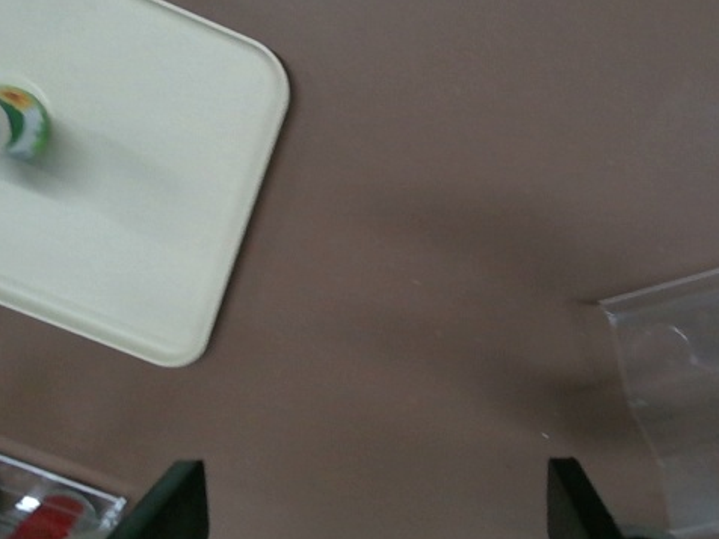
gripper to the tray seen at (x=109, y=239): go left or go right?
Left.

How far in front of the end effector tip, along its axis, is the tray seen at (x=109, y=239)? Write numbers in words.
Twelve inches.

